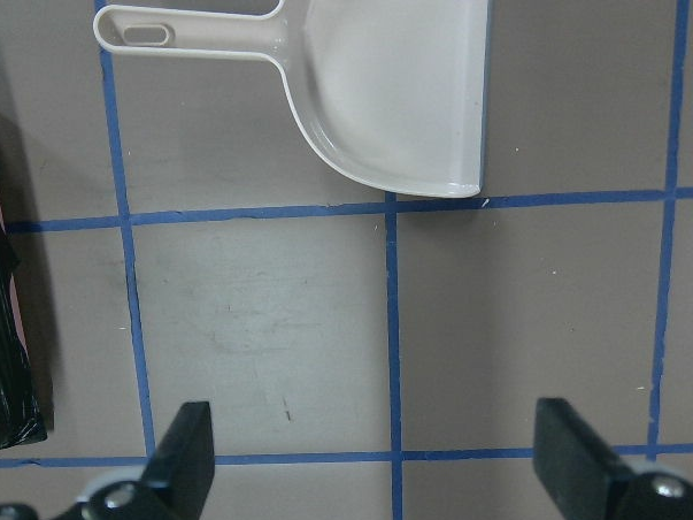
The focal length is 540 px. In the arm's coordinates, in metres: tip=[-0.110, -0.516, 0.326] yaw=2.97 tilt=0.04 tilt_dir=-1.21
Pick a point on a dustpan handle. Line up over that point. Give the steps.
Dustpan handle: at (126, 29)
Where the gripper would land: (363, 255)
Gap right in the image ≈ -0.162 m
Gap up in the image ≈ 0.173 m
Image right, in the arm's axes = (cos(yaw), sin(yaw)) = (cos(2.97), sin(2.97)) = (-0.985, 0.171)
Image up, in the arm's axes = (-sin(yaw), cos(yaw)) = (-0.171, -0.985)
Move = gap right × image right + gap up × image up = -0.162 × (-0.985, 0.171) + 0.173 × (-0.171, -0.985) = (0.130, -0.198) m
Target = tip + move = (-0.110, -0.516) + (0.130, -0.198) = (0.020, -0.714) m
Distance to move = √(0.130² + (-0.198)²) = 0.237 m
Lined up to begin with (within 0.02 m)? 0.237 ≥ 0.02, so no
